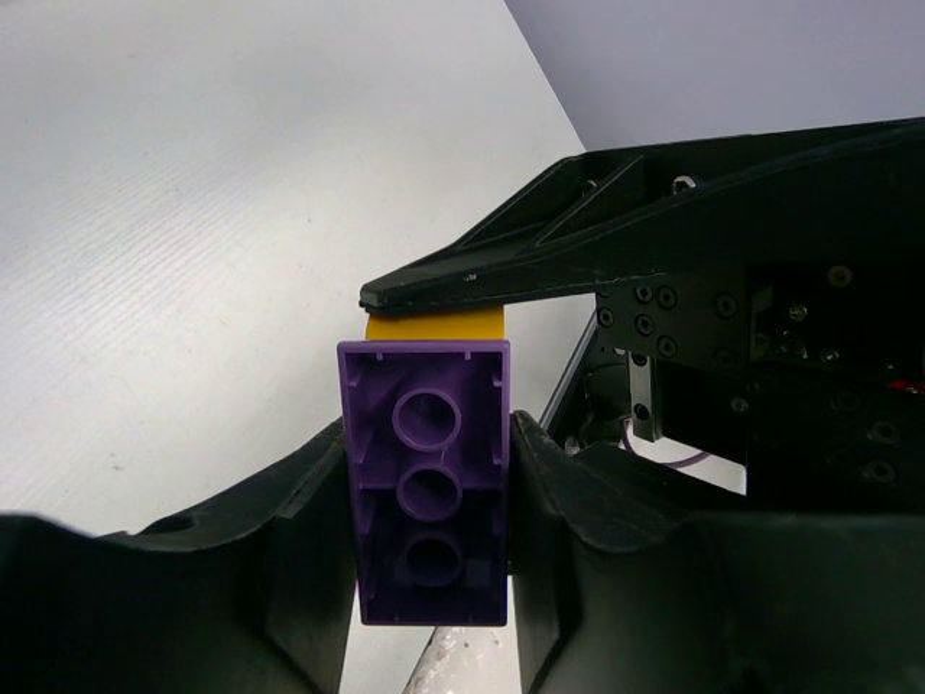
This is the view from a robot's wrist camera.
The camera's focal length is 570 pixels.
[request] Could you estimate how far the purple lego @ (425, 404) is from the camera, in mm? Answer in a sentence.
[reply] The camera sees the purple lego @ (425, 404) at a depth of 122 mm.
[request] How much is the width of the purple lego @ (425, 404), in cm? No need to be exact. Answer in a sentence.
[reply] The real-world width of the purple lego @ (425, 404) is close to 3 cm.
